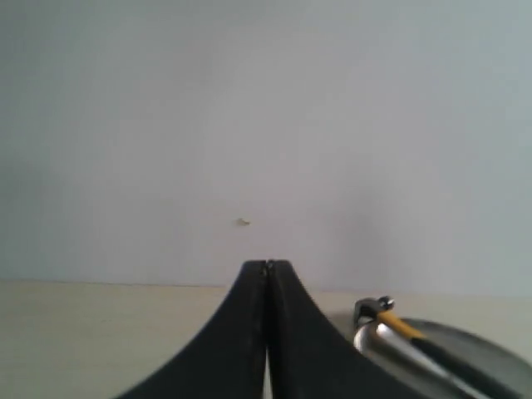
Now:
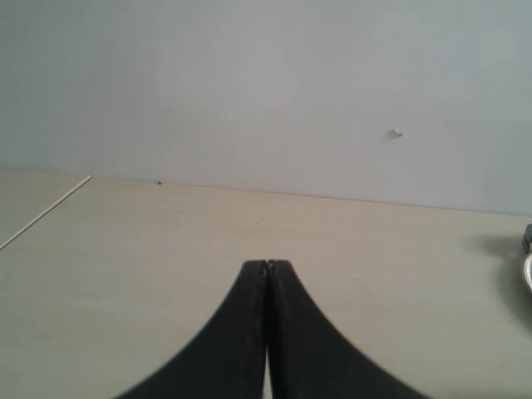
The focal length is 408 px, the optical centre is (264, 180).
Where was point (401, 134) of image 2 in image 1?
[249, 222]
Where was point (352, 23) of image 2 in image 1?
[199, 125]
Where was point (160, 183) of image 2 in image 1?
out of view
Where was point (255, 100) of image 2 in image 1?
[104, 190]
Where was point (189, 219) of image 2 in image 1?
[17, 324]
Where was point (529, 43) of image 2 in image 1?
[342, 151]
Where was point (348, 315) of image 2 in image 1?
out of view
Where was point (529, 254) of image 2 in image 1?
[358, 329]
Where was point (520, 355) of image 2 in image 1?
out of view
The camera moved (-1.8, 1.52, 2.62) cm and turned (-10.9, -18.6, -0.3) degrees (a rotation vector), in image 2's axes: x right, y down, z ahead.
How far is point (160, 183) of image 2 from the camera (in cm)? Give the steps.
Match in image 1: out of view, so can't triangulate
Depth by eye ≈ 72.6 cm
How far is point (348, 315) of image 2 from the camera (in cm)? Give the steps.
Match in image 1: out of view, so can't triangulate
Depth by eye ≈ 44.1 cm
